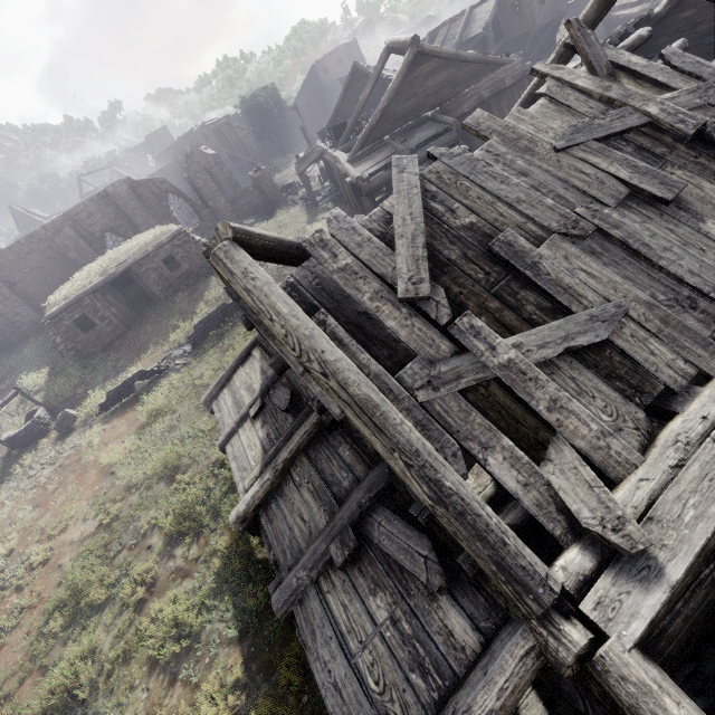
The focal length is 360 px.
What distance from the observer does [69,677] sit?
772cm

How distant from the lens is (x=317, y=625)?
14.0 feet

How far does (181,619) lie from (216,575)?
1.03 metres

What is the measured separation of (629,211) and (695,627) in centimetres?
485

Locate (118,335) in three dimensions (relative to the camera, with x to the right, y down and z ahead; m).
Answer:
(-13.28, -1.21, 19.91)

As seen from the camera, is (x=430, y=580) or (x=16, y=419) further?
(x=16, y=419)

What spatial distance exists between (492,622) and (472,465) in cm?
141

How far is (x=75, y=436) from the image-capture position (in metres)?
15.5

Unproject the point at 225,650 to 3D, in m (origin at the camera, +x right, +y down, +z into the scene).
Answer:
(-2.78, 6.15, 7.50)

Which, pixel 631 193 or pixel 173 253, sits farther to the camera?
pixel 173 253

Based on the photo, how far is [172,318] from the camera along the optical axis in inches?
756

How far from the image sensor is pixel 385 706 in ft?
11.4

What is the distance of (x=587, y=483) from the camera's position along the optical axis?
10.9 feet

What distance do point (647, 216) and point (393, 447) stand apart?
4.32 metres

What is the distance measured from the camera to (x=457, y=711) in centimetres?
304

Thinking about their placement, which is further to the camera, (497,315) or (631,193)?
(631,193)

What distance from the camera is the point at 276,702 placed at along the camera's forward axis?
649cm

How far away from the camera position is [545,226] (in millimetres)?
4543

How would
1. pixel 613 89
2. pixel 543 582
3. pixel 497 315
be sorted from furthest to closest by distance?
pixel 613 89 → pixel 497 315 → pixel 543 582

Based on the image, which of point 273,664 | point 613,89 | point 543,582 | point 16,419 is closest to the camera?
point 543,582

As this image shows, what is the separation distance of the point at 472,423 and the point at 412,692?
260 centimetres

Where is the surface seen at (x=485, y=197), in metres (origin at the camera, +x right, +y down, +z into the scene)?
(1.74, -2.18, 4.87)

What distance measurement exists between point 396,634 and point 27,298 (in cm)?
3040
